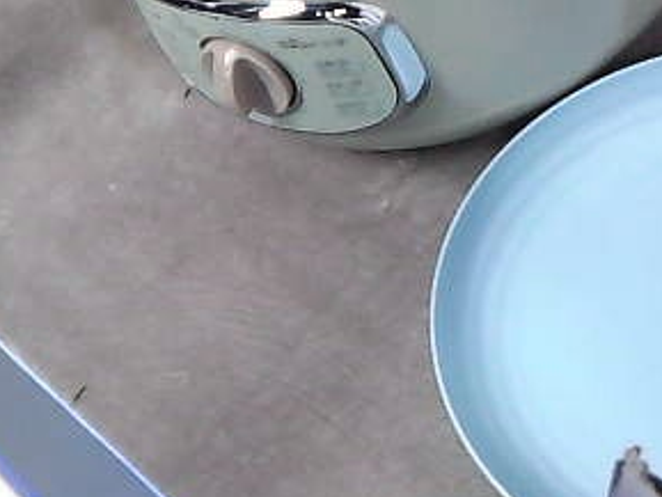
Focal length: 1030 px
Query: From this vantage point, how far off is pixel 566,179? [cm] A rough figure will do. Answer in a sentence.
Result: From where the picture was taken, pixel 566,179 is about 41cm away.
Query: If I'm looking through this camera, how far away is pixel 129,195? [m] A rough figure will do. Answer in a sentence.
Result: Seen from the camera, pixel 129,195 lies at a depth of 0.50m.
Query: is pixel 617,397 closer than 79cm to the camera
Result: yes
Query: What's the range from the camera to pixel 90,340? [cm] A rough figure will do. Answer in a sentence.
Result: The range from the camera to pixel 90,340 is 47cm.
